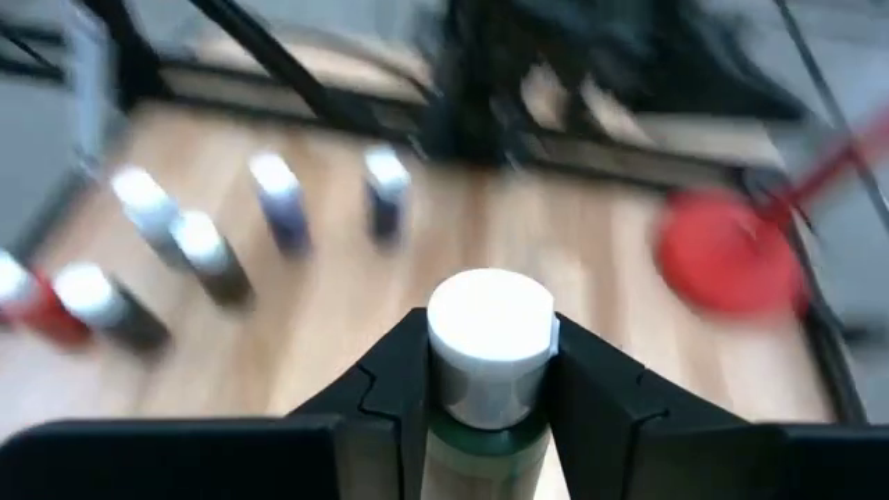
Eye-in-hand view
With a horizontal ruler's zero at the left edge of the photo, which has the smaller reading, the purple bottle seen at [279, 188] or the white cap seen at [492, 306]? the purple bottle
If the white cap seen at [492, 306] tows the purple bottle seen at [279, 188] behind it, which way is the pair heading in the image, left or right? right
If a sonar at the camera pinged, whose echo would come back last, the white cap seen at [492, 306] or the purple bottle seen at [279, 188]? the purple bottle
